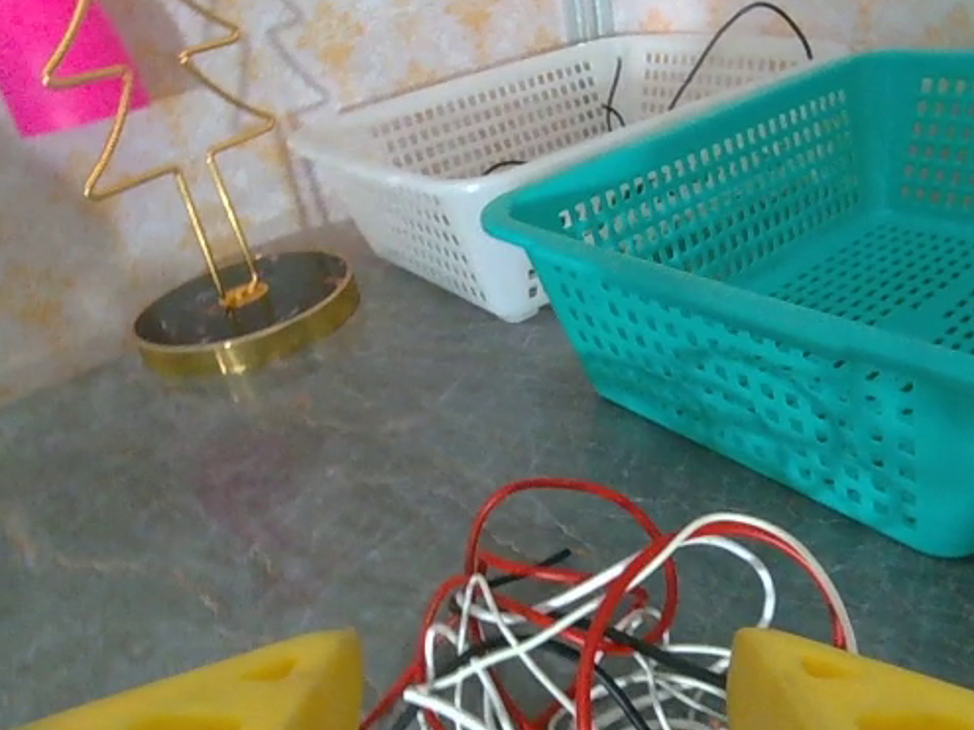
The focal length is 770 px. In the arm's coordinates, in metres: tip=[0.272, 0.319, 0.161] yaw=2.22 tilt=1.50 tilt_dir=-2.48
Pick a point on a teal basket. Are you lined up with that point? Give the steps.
Teal basket: pixel (870, 274)
Where the gripper would land if it went straight down: below the image
Error right in the image ≈ 0.180 m
Error up in the image ≈ 0.366 m
Image right, in the arm's axes = (cos(yaw), sin(yaw)) = (cos(2.22), sin(2.22)) = (-0.605, 0.797)
Image up, in the arm's axes = (-sin(yaw), cos(yaw)) = (-0.797, -0.605)
Move = error right * image right + error up * image up = 0.180 * (-0.605, 0.797) + 0.366 * (-0.797, -0.605) = (-0.401, -0.078) m
Goal = tip + move = (0.272, 0.319) + (-0.401, -0.078) = (-0.129, 0.241) m
Length of the move = sqrt((-0.401)^2 + (-0.078)^2) = 0.409 m
Lined up (within 0.02 m)? 0.409 >= 0.02, so no
